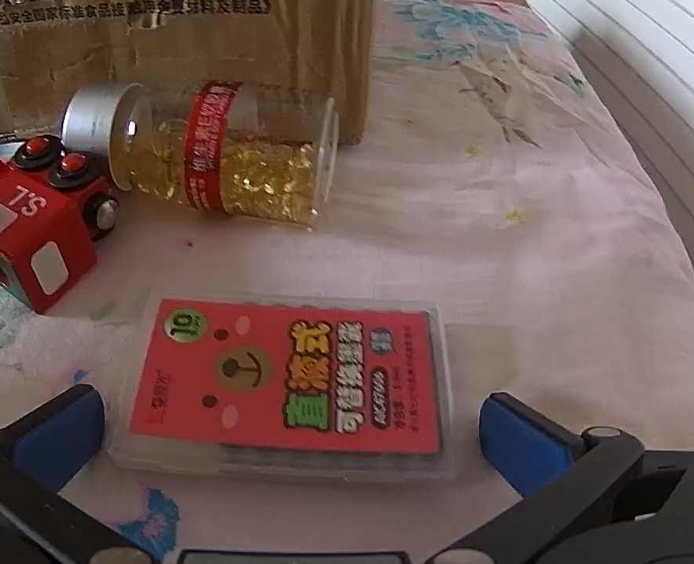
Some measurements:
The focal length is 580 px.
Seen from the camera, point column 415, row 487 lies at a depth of 142mm.
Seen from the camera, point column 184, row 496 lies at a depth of 136mm.
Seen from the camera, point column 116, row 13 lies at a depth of 185mm.
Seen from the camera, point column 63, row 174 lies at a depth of 171mm.
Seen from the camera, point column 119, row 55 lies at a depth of 198mm.
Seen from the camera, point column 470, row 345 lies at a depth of 176mm.
